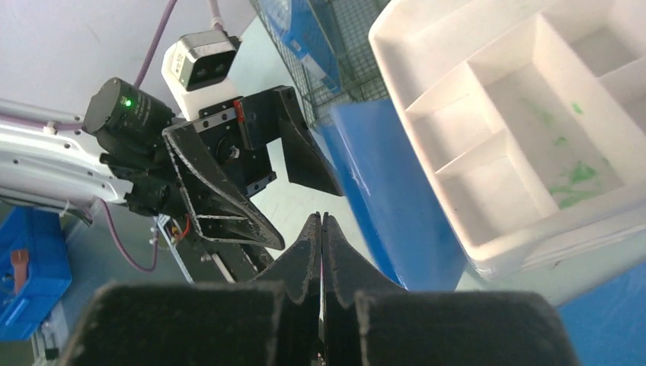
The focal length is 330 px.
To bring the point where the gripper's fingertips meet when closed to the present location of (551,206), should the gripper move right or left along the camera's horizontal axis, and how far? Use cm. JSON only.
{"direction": "right", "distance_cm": 13.4}

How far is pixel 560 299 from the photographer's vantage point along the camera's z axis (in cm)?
36.5

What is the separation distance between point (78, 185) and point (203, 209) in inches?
14.26

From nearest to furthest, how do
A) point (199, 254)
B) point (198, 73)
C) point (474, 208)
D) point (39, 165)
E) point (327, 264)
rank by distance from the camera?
point (327, 264), point (474, 208), point (198, 73), point (39, 165), point (199, 254)

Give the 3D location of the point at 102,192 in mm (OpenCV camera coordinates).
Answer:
(-362, 15, 527)

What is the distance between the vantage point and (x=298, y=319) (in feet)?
0.144

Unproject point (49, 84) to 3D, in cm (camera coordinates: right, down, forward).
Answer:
(-57.6, -20.6, 67.8)

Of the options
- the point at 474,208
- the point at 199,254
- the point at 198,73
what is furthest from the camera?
the point at 199,254

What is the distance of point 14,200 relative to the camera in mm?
741

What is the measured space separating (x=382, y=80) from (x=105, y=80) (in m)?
0.624

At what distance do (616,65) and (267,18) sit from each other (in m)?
0.437

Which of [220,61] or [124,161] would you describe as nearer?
[220,61]

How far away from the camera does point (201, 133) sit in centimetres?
27.4

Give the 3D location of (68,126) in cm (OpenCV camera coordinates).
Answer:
(-28.7, -6.2, 36.1)

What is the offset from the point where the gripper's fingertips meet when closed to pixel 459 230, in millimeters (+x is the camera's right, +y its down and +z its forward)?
(93, 15, 73)

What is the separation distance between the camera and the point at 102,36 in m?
0.688

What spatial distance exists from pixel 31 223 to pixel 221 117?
0.859 m

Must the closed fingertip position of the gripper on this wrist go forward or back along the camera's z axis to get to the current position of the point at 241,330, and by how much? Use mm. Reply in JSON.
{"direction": "back", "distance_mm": 118}

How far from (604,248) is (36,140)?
2.102 feet

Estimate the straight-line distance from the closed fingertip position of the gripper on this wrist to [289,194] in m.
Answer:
0.440

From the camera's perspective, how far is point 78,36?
66.5 centimetres

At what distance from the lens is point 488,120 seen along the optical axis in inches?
9.46

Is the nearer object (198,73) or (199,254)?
(198,73)

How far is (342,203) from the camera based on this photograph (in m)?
0.533

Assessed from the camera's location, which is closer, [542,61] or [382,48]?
[542,61]

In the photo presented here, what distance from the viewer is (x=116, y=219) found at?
31.07 inches

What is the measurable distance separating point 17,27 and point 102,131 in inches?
20.11
